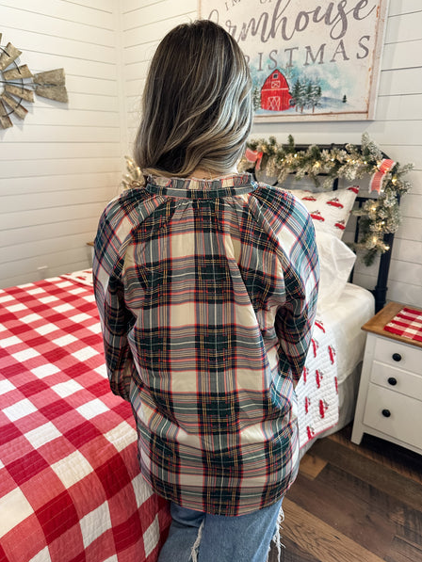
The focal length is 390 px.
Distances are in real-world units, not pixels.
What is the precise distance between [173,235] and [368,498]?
1.59 metres

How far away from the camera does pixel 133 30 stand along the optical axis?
3.07 m

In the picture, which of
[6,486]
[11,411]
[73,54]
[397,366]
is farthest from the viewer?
[73,54]

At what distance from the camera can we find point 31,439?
3.64 ft

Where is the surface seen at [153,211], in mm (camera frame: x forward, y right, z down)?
(766, -113, -136)

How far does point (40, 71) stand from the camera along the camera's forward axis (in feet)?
8.97

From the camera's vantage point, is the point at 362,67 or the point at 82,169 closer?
the point at 362,67

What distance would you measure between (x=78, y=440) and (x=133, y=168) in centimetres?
228

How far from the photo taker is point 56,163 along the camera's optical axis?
295 centimetres

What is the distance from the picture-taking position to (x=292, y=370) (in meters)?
0.95

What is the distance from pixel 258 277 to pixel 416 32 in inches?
69.0

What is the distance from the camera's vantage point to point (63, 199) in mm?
3050

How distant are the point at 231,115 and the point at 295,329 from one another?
1.56 ft

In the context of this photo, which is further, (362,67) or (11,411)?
(362,67)

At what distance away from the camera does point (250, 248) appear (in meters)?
0.75

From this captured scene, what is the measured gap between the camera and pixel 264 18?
225cm

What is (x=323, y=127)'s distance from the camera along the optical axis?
220 centimetres

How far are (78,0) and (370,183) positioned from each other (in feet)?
8.30

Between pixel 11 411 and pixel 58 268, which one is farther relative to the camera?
pixel 58 268

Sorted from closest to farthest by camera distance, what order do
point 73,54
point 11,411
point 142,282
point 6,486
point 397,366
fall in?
point 142,282
point 6,486
point 11,411
point 397,366
point 73,54

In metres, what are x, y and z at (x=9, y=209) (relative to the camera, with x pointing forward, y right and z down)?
(2.75, -1.41, -0.50)

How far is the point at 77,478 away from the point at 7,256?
2221 millimetres

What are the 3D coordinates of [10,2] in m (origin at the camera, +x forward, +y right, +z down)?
(2.52, -1.28, -1.79)
